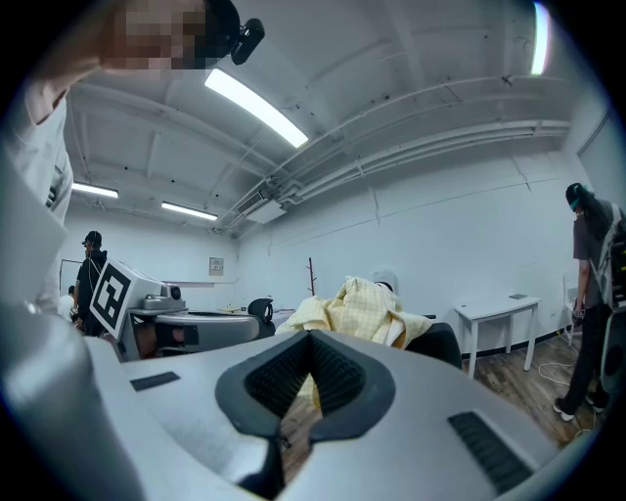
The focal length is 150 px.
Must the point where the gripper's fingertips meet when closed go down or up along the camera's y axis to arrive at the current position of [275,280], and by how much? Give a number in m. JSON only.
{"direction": "down", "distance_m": 0.505}

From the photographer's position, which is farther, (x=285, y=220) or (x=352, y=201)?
(x=285, y=220)

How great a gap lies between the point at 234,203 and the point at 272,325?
11.490 ft

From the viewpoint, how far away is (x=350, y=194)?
238.9 centimetres

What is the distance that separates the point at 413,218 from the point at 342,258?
119.9 centimetres

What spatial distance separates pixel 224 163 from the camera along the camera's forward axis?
2.213 meters

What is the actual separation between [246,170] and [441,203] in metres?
3.278

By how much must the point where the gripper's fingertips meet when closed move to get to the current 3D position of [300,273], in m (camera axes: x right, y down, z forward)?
(-0.242, 0.295, 2.712)

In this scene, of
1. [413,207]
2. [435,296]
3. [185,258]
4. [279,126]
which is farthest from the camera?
[185,258]

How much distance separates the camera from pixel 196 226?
3467mm

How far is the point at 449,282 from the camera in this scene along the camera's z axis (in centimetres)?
140.6

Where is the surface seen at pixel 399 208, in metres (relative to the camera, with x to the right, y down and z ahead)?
(1.229, -0.668, 1.881)

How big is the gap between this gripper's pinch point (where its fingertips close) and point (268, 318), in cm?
94.2

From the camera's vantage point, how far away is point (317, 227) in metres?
2.725

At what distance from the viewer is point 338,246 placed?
2411mm

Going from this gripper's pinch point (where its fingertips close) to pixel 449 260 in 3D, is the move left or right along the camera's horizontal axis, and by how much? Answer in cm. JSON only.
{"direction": "right", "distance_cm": 167.8}

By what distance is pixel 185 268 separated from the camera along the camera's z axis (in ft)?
10.319

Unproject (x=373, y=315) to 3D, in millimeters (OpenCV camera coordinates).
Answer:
(69, 70, 158)

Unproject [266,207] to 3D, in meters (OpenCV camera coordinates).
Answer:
(-0.943, -0.955, 2.795)

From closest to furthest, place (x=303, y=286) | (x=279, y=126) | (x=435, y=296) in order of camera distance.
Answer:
(x=279, y=126) → (x=435, y=296) → (x=303, y=286)

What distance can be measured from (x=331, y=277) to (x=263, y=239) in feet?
7.242

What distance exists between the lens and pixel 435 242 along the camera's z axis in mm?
1557

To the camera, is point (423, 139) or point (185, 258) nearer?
point (423, 139)

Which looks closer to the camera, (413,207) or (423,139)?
(423,139)

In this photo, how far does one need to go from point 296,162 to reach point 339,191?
1001mm

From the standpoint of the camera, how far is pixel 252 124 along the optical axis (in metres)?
1.656

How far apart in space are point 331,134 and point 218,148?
178.8 centimetres
